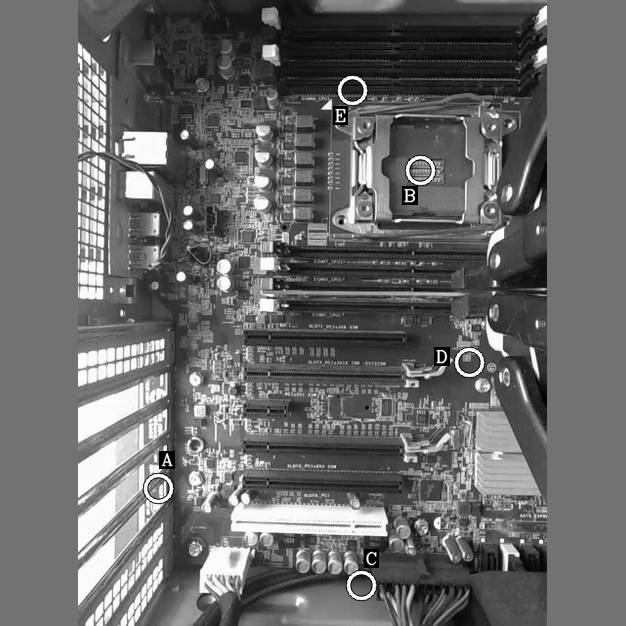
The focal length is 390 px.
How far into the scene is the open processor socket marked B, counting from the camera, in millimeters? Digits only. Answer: 219
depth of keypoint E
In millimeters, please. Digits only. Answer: 221
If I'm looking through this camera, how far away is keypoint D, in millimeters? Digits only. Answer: 222
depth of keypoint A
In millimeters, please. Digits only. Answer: 212
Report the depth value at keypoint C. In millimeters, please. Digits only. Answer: 221
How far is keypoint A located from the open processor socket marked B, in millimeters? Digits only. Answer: 232
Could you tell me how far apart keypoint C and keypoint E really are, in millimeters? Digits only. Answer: 287
